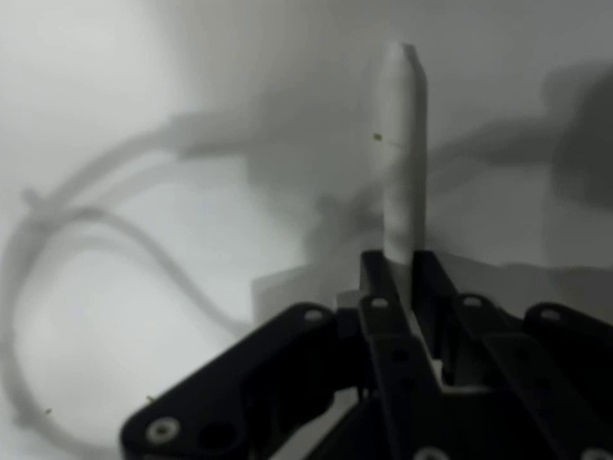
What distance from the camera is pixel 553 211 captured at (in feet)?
0.521

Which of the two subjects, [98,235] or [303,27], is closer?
[303,27]

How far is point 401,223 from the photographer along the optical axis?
15.7 cm

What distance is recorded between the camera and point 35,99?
15.1cm

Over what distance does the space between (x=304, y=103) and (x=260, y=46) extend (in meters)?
0.021

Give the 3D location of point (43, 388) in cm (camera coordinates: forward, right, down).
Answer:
(19.9, -11.1, 6.7)

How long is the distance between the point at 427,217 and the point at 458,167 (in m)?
0.020

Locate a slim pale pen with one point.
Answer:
[403,147]

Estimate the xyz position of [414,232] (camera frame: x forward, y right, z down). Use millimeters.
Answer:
(160, 37, 1)

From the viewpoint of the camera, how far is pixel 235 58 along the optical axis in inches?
5.66

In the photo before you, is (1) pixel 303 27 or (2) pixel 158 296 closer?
(1) pixel 303 27

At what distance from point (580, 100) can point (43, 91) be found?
169 millimetres

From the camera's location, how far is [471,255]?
0.167 m

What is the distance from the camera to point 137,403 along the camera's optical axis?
200 mm

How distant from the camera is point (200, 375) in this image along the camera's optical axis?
0.098 metres

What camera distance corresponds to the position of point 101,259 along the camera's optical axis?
173mm

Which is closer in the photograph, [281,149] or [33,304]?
[281,149]

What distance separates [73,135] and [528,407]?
0.151m
